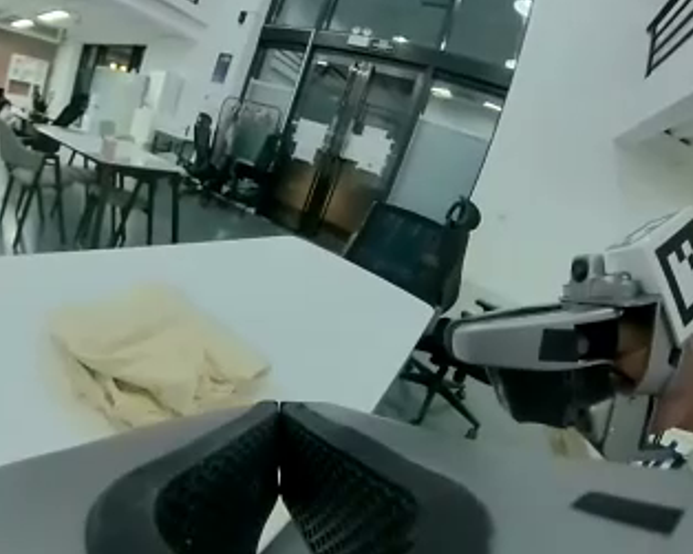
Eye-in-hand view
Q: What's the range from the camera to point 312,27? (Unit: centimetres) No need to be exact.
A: It's roughly 400cm from the lens.
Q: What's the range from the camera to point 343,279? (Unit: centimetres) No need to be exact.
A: It's roughly 103cm from the lens.
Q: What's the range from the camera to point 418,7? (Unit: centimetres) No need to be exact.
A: It's roughly 358cm from the lens.
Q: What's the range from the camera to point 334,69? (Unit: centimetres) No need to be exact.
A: It's roughly 397cm from the lens.
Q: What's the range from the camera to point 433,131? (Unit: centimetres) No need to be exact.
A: It's roughly 383cm from the lens.
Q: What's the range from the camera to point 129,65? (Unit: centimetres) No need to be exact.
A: It's roughly 473cm from the lens.
